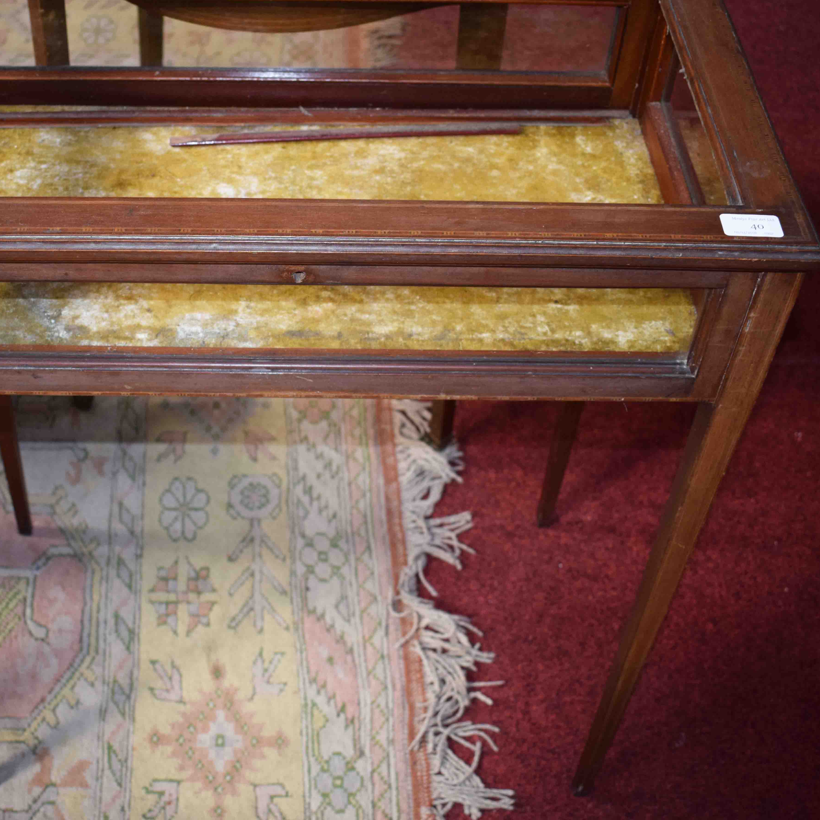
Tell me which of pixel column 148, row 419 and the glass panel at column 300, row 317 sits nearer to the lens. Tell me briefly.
The glass panel at column 300, row 317 is in front.
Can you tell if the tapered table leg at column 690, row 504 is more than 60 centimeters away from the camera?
Yes
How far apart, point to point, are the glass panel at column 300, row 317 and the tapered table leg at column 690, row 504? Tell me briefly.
I'd say 29.7 centimeters.
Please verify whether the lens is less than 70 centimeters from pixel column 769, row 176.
No
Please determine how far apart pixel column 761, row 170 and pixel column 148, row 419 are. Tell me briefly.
Around 84.3 centimeters.
